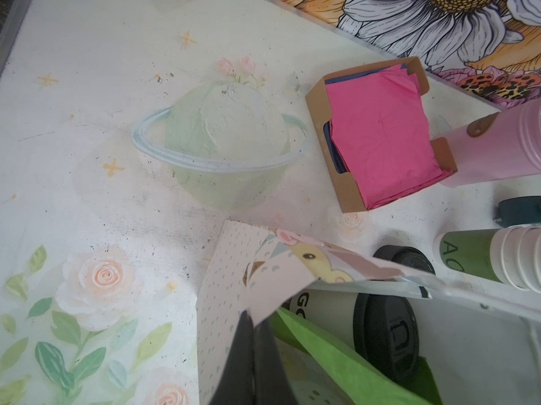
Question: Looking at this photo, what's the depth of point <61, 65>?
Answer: approximately 28.3 cm

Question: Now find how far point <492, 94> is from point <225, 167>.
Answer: approximately 65.9 cm

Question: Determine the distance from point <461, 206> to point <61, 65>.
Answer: approximately 72.9 cm

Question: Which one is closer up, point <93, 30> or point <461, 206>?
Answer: point <93, 30>

